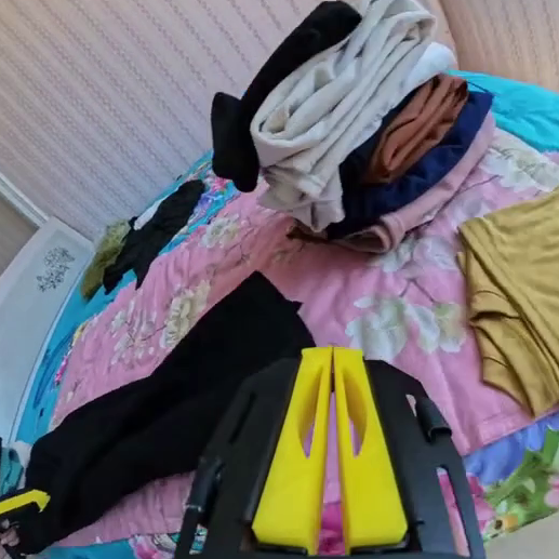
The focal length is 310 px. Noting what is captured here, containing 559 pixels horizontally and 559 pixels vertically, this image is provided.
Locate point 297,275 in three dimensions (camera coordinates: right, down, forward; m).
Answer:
(0.033, -0.008, 0.556)

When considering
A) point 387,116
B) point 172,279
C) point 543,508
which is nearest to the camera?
point 543,508

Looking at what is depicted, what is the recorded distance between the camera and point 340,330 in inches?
16.40

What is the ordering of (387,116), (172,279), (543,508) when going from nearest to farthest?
(543,508) → (387,116) → (172,279)

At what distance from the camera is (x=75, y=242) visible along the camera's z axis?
2127 mm

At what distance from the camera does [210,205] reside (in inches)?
46.21

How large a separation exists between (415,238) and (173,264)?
0.734 m

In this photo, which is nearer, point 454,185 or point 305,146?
point 305,146

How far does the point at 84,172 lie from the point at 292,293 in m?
2.186

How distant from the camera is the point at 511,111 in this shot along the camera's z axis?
554mm

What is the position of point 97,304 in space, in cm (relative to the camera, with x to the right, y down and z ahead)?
(-87.3, 8.1, 134.8)

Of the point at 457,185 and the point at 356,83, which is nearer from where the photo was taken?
the point at 356,83

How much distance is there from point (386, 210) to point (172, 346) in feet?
1.764

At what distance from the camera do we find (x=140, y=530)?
39.7 cm

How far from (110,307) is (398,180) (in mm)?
1110

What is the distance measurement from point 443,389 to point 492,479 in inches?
4.41

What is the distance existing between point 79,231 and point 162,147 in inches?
38.02

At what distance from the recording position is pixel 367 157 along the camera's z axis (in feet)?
1.224

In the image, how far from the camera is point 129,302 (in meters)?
1.020

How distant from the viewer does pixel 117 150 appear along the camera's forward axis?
1.925m

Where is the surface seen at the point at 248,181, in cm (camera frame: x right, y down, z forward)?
(-5.1, -15.5, 48.0)

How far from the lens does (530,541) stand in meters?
0.410

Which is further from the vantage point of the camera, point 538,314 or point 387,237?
point 387,237
